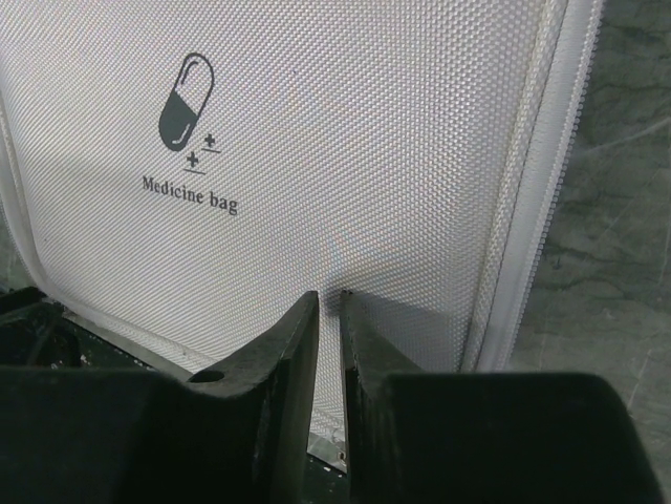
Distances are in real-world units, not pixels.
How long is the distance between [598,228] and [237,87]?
162mm

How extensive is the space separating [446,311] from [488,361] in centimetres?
2.2

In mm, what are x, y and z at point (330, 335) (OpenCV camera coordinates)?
(-5, 32, 156)

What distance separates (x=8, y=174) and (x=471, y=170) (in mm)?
235

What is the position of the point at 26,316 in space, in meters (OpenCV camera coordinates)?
(-0.190, 0.040, 0.245)

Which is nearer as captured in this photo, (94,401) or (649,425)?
(94,401)

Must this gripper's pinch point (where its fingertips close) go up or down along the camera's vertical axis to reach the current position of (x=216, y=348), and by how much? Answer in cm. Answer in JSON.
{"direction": "down", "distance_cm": 2.6}

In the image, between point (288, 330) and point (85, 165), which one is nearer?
point (288, 330)

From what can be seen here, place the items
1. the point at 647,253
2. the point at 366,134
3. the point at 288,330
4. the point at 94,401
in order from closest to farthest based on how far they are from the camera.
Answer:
the point at 94,401 < the point at 288,330 < the point at 366,134 < the point at 647,253

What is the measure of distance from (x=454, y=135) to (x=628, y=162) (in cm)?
10.5

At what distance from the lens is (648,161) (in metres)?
0.17

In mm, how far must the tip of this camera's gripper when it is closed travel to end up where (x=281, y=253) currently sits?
25

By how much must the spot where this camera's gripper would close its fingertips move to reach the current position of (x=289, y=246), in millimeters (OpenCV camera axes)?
(-14, -20, 3)

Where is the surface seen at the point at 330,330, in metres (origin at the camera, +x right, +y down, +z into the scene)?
(-0.005, 0.030, 0.155)

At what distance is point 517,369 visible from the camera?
0.713 feet

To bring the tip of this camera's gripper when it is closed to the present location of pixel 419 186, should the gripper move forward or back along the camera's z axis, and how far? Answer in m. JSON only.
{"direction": "back", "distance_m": 0.026}

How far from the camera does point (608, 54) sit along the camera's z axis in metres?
0.16

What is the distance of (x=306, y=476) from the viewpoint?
1.034 feet

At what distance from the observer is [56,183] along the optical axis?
20.2 centimetres

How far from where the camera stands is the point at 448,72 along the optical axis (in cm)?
11.1

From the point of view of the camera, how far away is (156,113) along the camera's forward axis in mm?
161

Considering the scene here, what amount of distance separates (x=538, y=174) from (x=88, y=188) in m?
0.19

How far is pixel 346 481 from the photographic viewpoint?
29.7cm

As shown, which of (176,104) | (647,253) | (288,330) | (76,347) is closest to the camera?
(288,330)

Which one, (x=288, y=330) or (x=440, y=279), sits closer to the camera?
(x=288, y=330)

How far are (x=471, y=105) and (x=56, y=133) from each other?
187 millimetres

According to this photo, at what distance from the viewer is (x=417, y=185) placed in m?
0.12
